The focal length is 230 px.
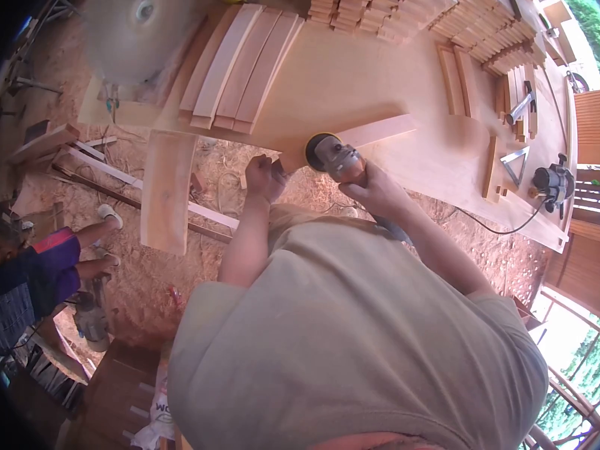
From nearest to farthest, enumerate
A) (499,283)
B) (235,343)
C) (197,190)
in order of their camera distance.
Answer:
(235,343) < (197,190) < (499,283)

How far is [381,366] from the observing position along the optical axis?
159mm

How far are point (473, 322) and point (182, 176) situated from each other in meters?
0.639

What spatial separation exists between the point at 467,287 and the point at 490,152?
0.510 m

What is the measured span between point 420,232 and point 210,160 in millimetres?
1202

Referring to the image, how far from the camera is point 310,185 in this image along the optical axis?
131.8 centimetres

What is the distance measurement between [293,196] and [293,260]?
1.052 metres

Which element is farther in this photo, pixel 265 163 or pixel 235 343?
pixel 265 163

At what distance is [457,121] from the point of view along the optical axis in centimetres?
50.6

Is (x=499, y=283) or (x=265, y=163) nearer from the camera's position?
(x=265, y=163)

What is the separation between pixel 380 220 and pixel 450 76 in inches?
19.91

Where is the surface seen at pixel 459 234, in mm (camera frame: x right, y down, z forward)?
(1188, 80, 1420)

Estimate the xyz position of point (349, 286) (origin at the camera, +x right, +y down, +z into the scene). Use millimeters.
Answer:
(58, 74, 265)

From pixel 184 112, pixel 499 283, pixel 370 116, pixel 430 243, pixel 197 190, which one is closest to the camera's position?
pixel 430 243

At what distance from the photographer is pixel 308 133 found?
0.506m

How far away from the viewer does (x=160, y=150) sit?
0.506 metres

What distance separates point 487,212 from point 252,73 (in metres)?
0.830

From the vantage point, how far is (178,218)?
21.30 inches

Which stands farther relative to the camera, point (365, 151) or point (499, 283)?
point (499, 283)

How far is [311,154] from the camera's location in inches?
19.49

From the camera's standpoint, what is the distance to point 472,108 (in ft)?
1.579

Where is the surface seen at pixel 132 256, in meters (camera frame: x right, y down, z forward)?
(-1.155, 0.221, 1.260)

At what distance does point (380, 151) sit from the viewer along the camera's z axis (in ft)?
1.744
